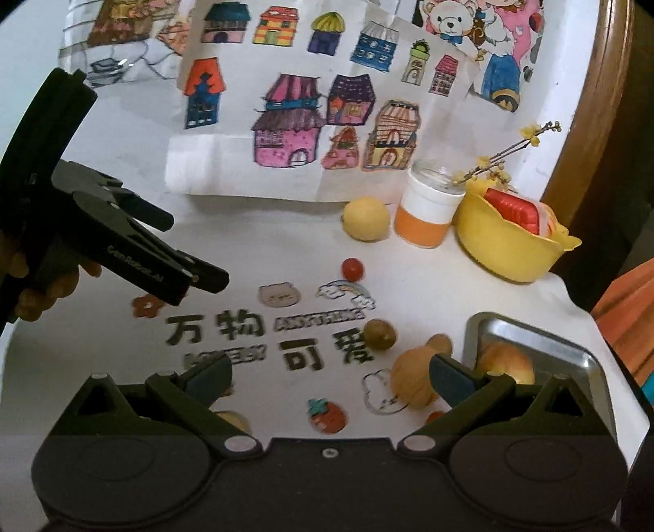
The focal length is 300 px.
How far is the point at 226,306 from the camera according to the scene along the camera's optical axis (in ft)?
0.849

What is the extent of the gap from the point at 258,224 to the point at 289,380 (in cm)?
21.3

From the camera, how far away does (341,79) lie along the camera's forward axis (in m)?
0.277

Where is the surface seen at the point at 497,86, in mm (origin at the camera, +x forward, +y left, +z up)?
(345, -257, 300)

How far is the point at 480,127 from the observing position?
39.0 centimetres

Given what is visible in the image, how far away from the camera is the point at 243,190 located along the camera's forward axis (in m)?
0.329

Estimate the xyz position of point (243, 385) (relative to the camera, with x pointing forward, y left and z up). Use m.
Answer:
(0.205, 0.062, -0.074)

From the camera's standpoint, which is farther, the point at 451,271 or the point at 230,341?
the point at 451,271

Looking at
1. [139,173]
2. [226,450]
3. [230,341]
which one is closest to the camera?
[226,450]

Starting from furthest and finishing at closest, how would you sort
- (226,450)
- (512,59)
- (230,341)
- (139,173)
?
(512,59), (139,173), (230,341), (226,450)

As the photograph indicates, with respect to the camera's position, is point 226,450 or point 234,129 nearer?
point 226,450

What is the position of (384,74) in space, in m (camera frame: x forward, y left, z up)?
(0.290, -0.063, 0.240)

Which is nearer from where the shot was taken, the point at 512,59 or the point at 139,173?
the point at 139,173

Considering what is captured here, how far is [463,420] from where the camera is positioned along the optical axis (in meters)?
0.062

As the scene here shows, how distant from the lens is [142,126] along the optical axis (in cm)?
24.8

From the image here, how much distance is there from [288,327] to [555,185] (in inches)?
20.27

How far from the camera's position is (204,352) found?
0.715 ft

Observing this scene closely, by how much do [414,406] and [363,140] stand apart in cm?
29.6

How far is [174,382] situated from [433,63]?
0.420 m

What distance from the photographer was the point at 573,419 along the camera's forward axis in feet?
0.168

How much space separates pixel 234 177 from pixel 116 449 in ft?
1.051

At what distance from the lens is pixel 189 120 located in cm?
26.5

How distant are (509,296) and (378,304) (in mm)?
212
